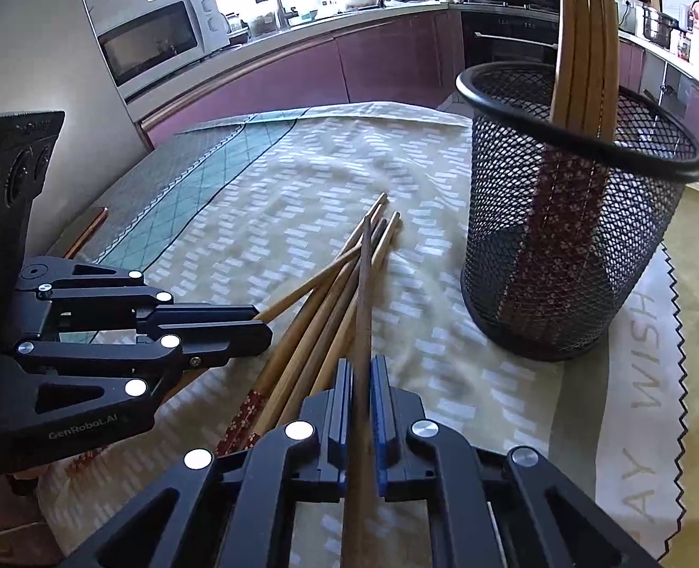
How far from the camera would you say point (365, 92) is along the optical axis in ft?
3.685

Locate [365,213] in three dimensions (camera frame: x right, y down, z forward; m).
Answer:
(0.010, -0.044, 0.200)

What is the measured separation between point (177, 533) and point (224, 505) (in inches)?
0.88

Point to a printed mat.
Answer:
[645,398]

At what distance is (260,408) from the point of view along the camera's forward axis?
0.127 metres

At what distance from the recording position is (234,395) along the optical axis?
0.137m

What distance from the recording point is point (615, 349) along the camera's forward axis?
0.356ft

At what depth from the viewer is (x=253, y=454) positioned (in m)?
0.068

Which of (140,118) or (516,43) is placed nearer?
(140,118)

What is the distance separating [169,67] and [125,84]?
0.141 m

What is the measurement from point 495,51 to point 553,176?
7.671 feet

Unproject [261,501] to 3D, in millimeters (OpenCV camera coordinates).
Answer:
(-18, 44, 54)

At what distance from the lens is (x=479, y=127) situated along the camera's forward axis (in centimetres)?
8.7

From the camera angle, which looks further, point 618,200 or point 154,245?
point 154,245

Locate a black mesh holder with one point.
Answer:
(572, 218)

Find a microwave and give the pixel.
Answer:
(154, 38)

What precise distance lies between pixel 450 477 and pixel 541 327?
0.075 m

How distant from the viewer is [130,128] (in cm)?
41.4

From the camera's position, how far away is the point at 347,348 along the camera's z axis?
141 mm

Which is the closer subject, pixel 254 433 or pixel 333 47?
pixel 254 433
